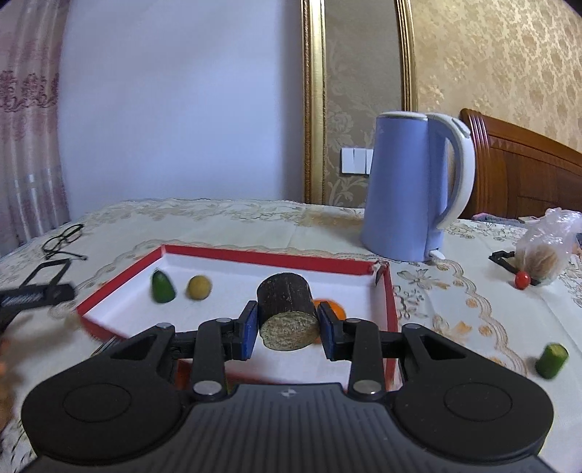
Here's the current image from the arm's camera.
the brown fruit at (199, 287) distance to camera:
30.2 centimetres.
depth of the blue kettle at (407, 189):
37.1 centimetres.
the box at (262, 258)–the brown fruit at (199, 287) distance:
9.4 centimetres.
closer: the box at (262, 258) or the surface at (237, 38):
The box at (262, 258).
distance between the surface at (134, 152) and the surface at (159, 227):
66.6 centimetres.
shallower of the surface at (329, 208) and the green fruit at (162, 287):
The green fruit at (162, 287).
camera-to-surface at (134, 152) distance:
98.9 centimetres.
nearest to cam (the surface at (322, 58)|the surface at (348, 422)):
The surface at (348, 422).
